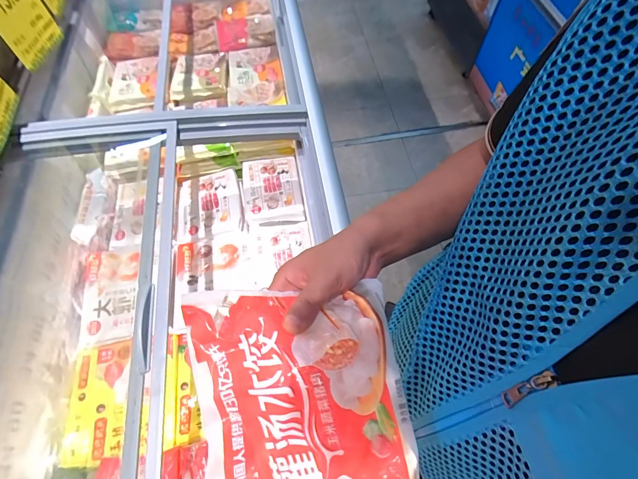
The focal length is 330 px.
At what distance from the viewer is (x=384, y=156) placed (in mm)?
1820

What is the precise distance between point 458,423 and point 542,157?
21.4 centimetres

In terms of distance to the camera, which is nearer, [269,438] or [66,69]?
[269,438]

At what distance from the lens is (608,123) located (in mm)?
190

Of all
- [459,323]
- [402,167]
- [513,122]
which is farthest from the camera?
[402,167]

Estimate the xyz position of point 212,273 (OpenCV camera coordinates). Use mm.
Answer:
(-302, 96, 941)

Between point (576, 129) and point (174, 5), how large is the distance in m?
1.594

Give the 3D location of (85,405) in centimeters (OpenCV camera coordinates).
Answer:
(-57.2, 40.5, 81.3)

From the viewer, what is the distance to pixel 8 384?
63.6 centimetres

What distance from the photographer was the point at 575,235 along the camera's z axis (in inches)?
7.32

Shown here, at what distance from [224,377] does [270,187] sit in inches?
32.37

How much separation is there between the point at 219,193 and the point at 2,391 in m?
0.671

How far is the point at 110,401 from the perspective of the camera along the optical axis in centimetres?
80.4

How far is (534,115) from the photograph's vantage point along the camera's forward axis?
228mm

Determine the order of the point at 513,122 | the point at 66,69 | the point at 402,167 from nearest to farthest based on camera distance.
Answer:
the point at 513,122 → the point at 66,69 → the point at 402,167

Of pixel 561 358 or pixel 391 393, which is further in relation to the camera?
pixel 391 393

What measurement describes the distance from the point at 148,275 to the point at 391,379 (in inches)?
19.65

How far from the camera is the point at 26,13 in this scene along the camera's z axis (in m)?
0.818

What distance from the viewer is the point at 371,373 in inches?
10.85

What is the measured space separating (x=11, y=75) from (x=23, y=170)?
0.417 m

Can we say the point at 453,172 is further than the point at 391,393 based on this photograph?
Yes

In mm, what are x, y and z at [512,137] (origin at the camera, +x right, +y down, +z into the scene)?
(141, -74, 242)

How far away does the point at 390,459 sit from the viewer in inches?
10.50
